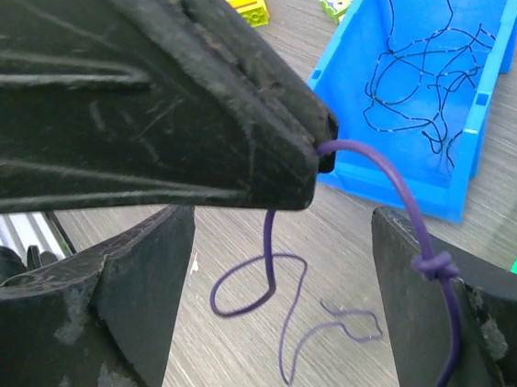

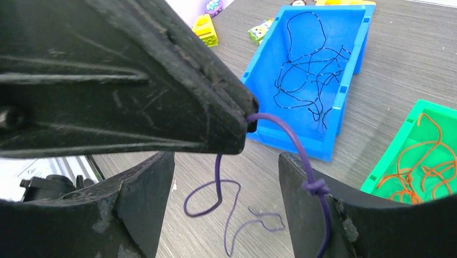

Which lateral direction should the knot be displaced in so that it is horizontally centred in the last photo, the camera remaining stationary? Left.
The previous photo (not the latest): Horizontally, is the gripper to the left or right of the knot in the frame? Left.
